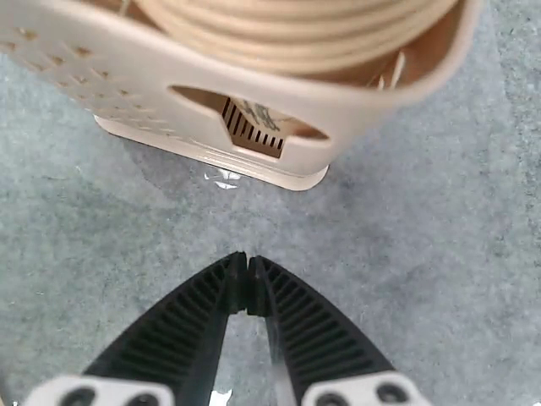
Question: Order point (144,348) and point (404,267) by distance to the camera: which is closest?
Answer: Point (144,348) is closer.

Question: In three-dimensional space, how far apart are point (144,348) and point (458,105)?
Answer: Looks like 23 cm.

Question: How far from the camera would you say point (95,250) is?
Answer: The camera is 22 cm from point (95,250).

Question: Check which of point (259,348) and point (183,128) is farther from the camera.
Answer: My answer is point (259,348).

